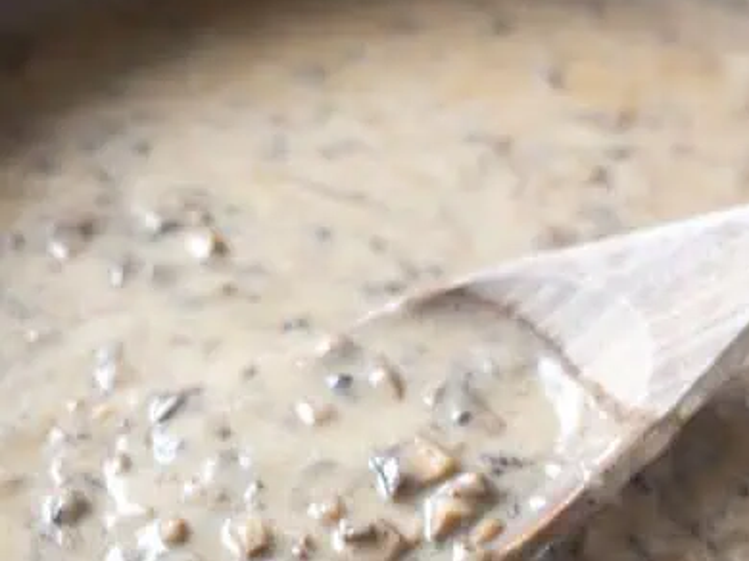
(1) Does a 0.02 meters opening suffice to grasp the chopped mushroom piece at pixel (x=411, y=467) across its width? Answer yes or no.
Solution: Yes.
(2) What is the length of the chopped mushroom piece at pixel (x=411, y=467) at its widest or tallest, whichever is longer? Give it in meters.
Solution: 0.016 meters.
(3) Can you tell how far the chopped mushroom piece at pixel (x=411, y=467) is from the camera? Give it in meters.
Solution: 0.551 meters.
